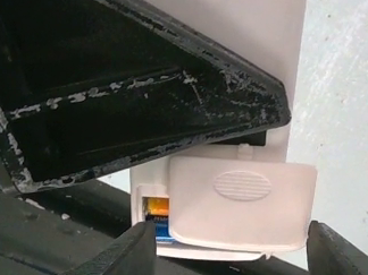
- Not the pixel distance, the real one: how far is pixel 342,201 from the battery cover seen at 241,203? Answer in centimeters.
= 19.2
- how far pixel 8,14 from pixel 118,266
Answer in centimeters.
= 7.4
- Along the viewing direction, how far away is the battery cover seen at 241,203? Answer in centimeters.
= 15.2
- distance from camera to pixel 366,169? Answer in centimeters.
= 30.4
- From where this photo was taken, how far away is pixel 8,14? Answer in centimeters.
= 12.7
